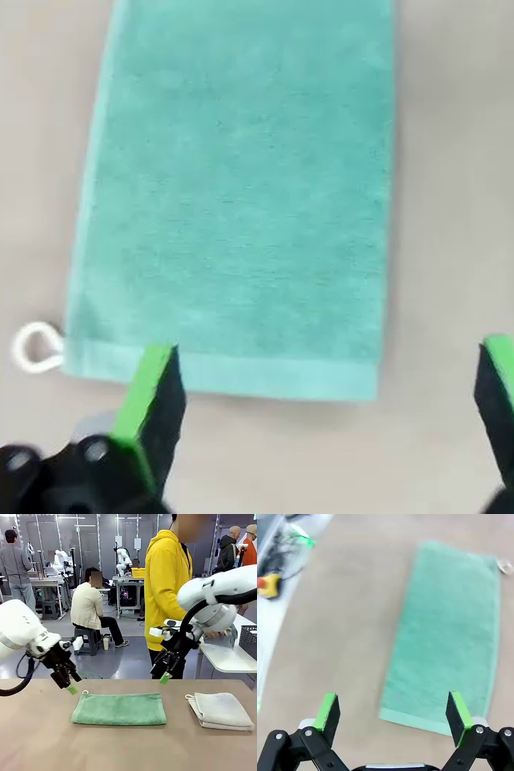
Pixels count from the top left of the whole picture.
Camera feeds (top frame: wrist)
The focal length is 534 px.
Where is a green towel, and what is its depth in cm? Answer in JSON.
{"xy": [246, 125], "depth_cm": 29.6}
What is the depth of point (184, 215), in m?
0.282
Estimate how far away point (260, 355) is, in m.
0.266
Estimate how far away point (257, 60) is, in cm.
30.4
